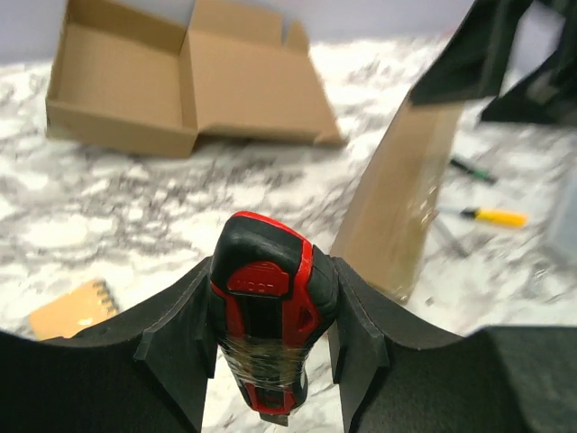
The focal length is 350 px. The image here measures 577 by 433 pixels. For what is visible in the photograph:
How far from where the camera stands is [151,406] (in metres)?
0.069

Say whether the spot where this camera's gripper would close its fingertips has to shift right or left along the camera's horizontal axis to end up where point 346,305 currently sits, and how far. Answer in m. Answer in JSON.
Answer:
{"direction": "right", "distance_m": 0.022}

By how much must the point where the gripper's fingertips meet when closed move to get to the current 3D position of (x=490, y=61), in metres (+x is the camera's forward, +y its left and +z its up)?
(0.057, -0.124, 0.112)

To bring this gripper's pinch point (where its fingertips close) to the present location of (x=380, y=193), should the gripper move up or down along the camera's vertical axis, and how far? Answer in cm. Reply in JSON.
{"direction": "up", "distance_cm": 4.4}

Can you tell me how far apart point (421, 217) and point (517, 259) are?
12.41 inches

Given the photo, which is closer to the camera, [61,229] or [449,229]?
[61,229]

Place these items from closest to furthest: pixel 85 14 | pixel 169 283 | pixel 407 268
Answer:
pixel 407 268
pixel 169 283
pixel 85 14

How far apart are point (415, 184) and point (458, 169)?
0.325 meters

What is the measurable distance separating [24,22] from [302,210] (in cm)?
54.4

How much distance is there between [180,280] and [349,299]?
53 mm

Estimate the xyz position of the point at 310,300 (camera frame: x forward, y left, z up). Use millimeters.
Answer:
(106, -6, -24)

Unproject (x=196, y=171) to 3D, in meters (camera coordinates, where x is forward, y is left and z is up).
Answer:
(0.535, 0.143, 0.074)

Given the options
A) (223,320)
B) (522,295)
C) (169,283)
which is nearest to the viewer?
(223,320)

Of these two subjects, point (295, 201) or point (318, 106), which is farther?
point (318, 106)

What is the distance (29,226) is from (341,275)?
0.496 metres

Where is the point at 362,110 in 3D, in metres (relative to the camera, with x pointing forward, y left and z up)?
(0.652, -0.132, 0.204)

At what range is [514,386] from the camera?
0.031m

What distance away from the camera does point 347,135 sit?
0.612 meters

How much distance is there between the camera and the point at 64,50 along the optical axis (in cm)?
51.7

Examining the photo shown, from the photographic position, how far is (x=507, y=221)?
549 millimetres

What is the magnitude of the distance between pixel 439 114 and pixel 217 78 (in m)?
0.358

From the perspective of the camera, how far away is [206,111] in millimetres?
525

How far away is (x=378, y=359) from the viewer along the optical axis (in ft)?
0.204

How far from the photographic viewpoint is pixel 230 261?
0.330 ft

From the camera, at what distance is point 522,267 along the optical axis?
52.0 centimetres

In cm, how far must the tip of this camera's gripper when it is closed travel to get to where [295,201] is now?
38.4

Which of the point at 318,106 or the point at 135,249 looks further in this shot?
the point at 318,106
